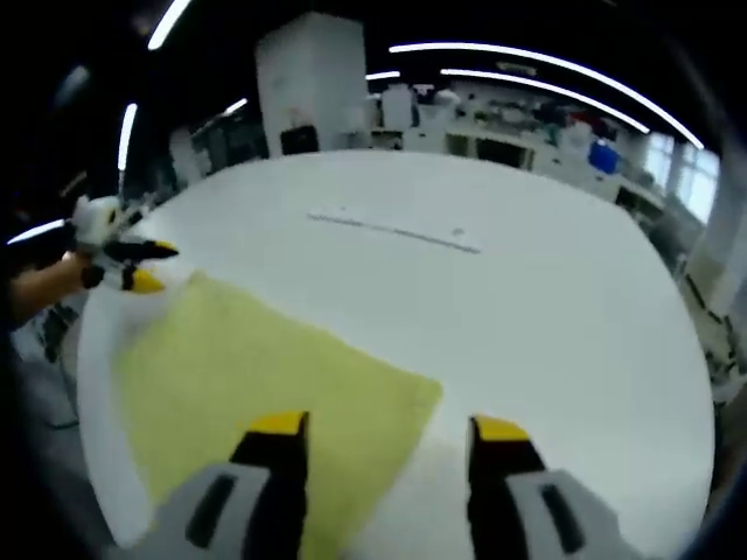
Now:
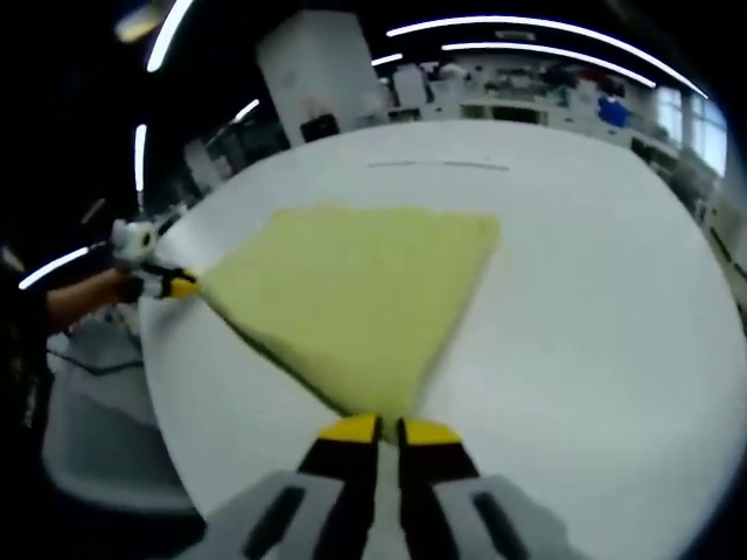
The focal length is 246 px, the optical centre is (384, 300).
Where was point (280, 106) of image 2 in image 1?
[265, 111]
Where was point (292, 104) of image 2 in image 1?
[277, 110]
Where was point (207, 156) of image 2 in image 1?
[191, 147]
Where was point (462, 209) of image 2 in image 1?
[395, 349]
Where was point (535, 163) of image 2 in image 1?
[519, 246]
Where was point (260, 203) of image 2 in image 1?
[193, 245]
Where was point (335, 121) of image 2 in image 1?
[316, 134]
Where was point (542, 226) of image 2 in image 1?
[502, 399]
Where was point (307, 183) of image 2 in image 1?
[241, 230]
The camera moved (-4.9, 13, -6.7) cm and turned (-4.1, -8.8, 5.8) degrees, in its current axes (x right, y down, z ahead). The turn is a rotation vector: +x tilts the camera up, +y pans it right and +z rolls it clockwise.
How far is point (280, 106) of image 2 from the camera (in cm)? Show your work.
Same point in image 1: (265, 111)
Lens distortion: too large to triangulate
Depth by eye ≈ 214.2 cm
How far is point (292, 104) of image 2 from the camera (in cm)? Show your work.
Same point in image 1: (277, 110)
Lens distortion: too large to triangulate
Depth by eye ≈ 207.4 cm
